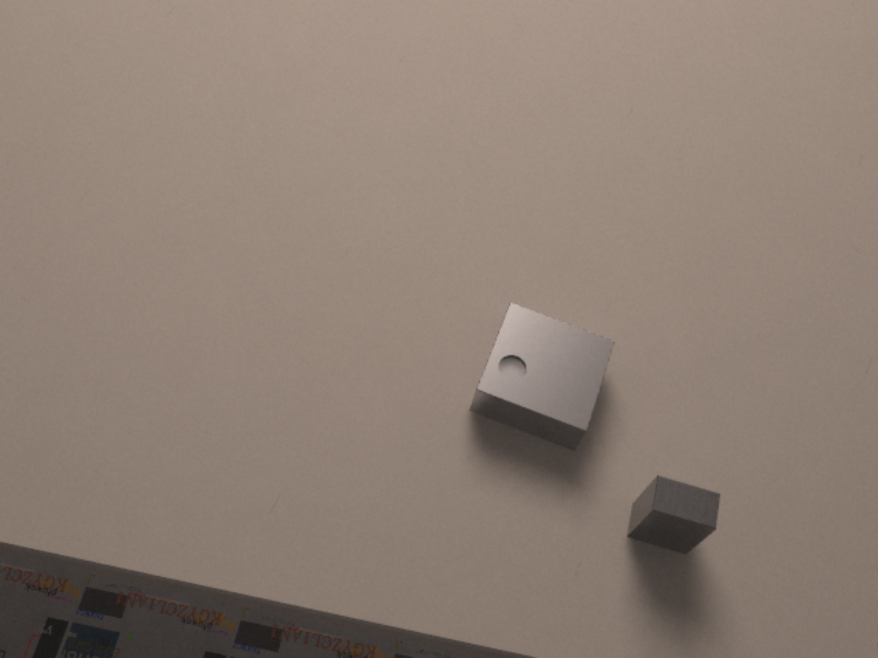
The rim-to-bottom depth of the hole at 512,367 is 0.4 cm.
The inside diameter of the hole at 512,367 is 1.9 cm.
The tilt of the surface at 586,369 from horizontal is 0°.
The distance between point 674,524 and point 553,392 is 11.4 cm.
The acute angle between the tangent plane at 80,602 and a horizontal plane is 0°.
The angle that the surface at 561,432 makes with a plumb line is 0°.
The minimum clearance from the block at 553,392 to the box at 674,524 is 5.2 cm.
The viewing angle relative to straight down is 29°.
